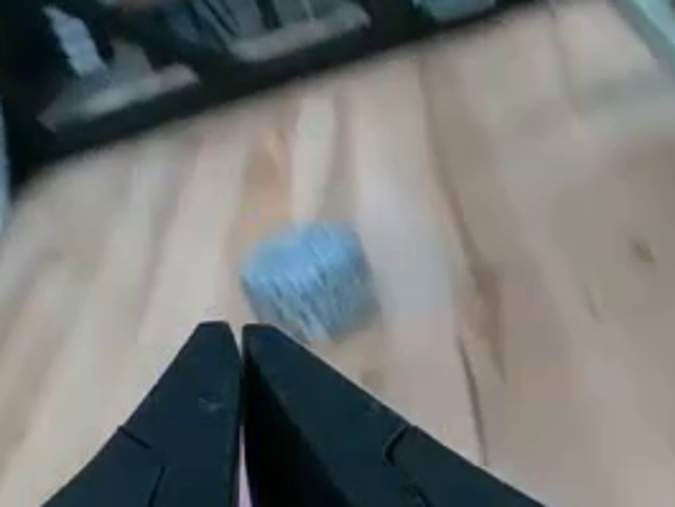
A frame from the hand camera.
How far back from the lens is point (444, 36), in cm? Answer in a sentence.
The distance from the camera to point (444, 36) is 70.8 cm.

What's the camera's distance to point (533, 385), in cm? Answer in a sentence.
In this image, the depth of point (533, 385) is roughly 34.4 cm.

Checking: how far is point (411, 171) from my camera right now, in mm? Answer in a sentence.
Point (411, 171) is at a depth of 530 mm.

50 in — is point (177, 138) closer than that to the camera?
Yes.

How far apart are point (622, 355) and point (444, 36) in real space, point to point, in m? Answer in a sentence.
The distance separating point (622, 355) and point (444, 36) is roughly 0.424 m.

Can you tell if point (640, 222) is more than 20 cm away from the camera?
Yes.

